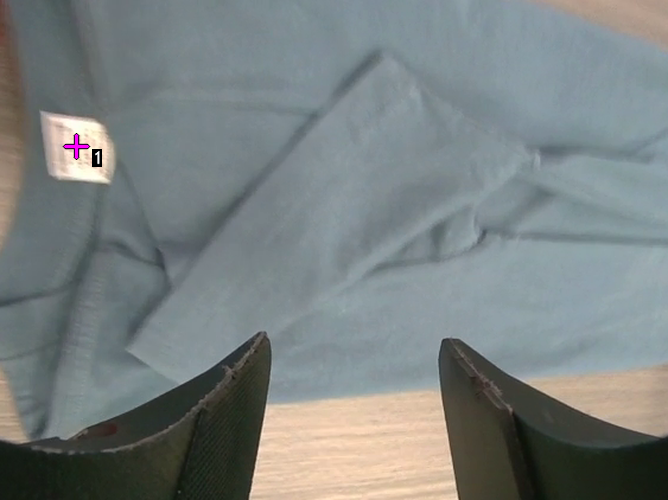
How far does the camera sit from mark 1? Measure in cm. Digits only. 20.2
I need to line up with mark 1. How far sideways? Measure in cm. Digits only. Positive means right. -12.4
